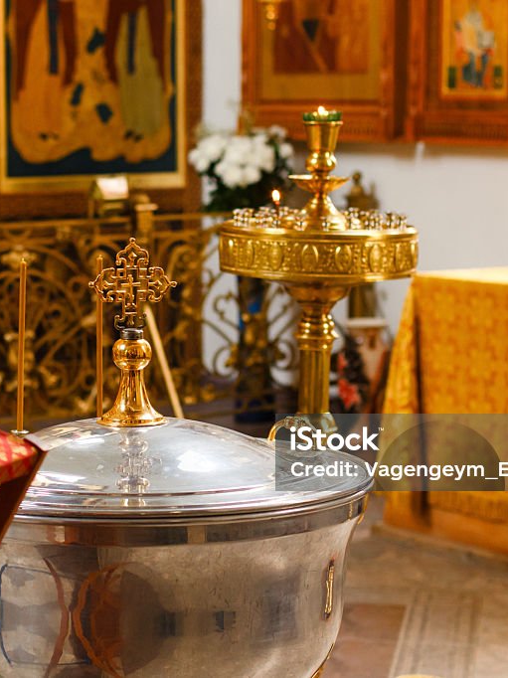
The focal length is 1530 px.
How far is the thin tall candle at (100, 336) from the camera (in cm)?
257.0
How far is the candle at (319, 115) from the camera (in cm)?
375.4
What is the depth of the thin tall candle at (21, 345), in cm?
232.0
